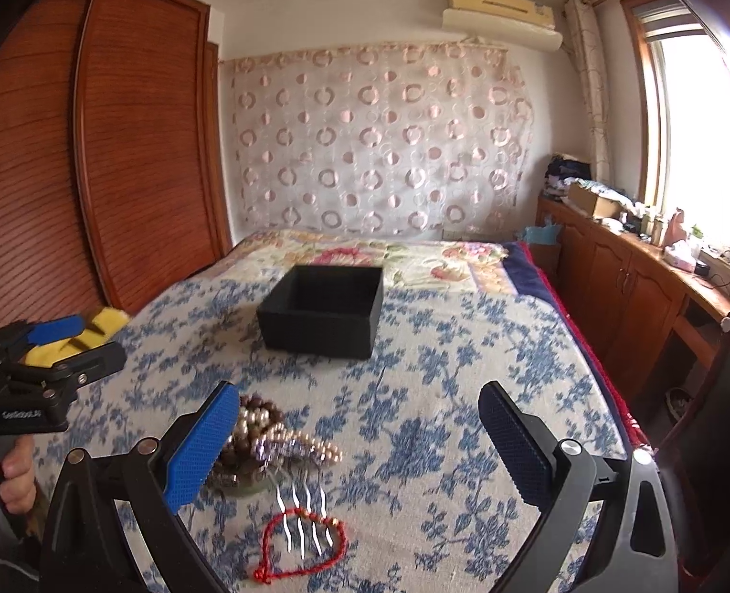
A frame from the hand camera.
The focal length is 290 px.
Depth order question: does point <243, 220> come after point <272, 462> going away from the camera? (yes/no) Yes
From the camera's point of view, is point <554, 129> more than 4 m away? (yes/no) No
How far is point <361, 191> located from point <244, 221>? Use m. 1.02 m
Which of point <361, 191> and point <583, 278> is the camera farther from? Point <361, 191>
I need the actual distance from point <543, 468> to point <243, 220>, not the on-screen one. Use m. 2.58 m
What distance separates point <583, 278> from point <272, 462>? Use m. 1.78 m
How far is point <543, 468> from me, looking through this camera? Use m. 0.06 m
